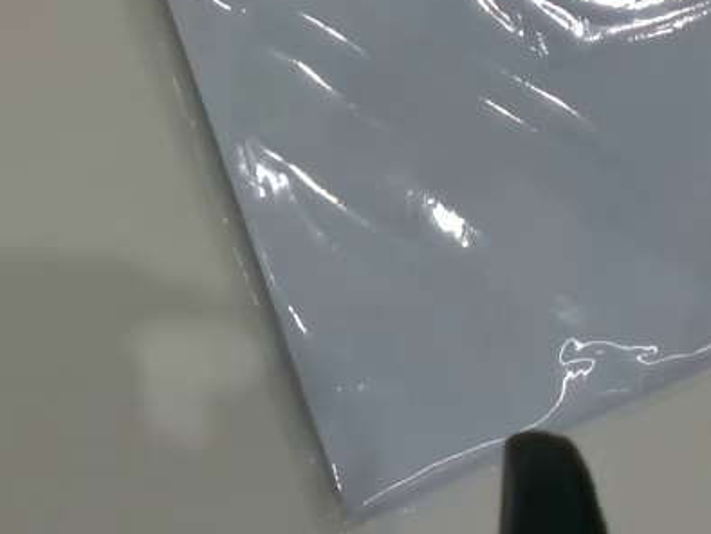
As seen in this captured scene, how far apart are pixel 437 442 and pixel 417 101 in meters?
0.111

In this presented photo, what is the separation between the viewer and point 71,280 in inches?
12.95

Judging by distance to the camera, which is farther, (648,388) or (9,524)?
(648,388)

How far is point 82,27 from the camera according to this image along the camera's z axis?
0.335 metres

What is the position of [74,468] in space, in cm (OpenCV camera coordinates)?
(-8.2, 5.9, 32.6)

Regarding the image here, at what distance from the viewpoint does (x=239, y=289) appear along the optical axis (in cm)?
34.3

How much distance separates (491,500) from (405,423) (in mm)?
246

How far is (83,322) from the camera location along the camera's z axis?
1.080 feet

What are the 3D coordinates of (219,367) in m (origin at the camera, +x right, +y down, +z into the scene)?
(-0.042, 0.031, 0.339)

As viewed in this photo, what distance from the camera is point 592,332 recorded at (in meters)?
0.374

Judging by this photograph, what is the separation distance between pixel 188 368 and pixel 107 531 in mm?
53

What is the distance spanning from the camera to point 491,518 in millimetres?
105

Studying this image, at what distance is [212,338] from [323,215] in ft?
0.172

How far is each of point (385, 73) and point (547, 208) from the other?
71 millimetres

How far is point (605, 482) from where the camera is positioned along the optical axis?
1.223 ft

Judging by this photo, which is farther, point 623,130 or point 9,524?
point 623,130

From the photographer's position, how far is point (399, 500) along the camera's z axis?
0.352 m

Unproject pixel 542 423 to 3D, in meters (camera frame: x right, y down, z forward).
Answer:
(0.062, 0.052, 0.367)

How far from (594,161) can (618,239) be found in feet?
0.091

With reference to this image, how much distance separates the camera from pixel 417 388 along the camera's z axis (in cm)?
35.6
